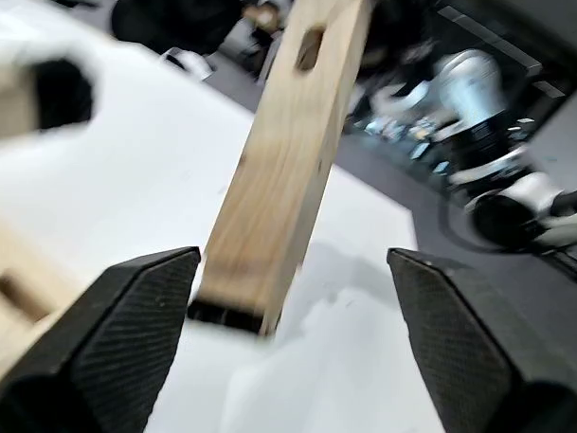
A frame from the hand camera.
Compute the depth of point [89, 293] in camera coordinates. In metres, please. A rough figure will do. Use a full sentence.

In this image, the depth of point [89, 293] is roughly 0.06 meters.

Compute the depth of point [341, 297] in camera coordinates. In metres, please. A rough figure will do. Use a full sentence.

In this image, the depth of point [341, 297] is roughly 0.32 meters.

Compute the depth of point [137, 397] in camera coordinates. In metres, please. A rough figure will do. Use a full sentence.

In this image, the depth of point [137, 397] is roughly 0.06 meters.

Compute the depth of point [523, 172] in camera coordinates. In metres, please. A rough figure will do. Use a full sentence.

In this image, the depth of point [523, 172] is roughly 0.30 meters.

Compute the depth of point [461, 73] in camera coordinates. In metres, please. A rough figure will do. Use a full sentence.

In this image, the depth of point [461, 73] is roughly 0.29 meters.

